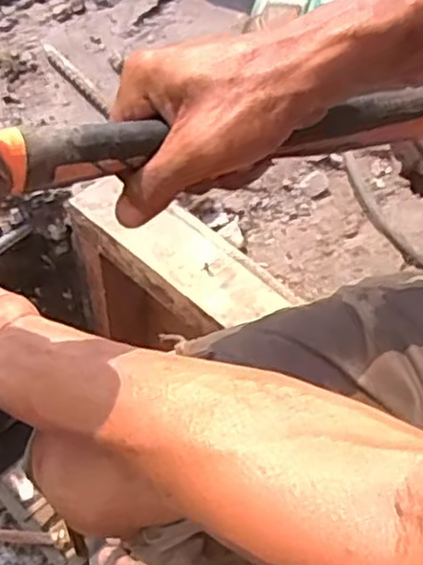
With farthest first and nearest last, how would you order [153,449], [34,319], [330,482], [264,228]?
[264,228]
[34,319]
[153,449]
[330,482]

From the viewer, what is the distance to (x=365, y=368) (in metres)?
0.419

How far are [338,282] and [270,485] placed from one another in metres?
0.340

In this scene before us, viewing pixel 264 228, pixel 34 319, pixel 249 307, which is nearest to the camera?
pixel 34 319

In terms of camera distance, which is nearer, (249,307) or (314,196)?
(249,307)

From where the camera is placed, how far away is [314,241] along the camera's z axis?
63.1 cm

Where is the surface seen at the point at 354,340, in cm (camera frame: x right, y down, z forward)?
(8.7, 3.6, 43.1)

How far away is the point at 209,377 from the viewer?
1.110 feet

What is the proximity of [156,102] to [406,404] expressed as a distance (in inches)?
8.62

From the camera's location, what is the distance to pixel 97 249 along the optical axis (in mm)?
629

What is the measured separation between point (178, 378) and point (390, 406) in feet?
0.451

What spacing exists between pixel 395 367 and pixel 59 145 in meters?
0.229

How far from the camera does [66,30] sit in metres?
0.756

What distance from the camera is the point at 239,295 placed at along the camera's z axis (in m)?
0.570

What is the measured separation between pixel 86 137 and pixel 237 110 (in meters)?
0.073

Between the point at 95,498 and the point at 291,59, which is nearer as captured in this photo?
the point at 291,59

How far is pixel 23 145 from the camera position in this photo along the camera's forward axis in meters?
0.314

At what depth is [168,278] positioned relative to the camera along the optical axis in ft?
1.875

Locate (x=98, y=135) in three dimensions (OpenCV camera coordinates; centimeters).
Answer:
(-5.5, -7.1, 33.7)

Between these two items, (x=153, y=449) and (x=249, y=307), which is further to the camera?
(x=249, y=307)

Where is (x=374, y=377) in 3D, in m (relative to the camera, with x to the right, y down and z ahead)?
(0.095, 0.056, 0.412)

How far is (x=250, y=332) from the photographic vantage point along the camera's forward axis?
459mm

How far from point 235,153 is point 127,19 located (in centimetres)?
49.6
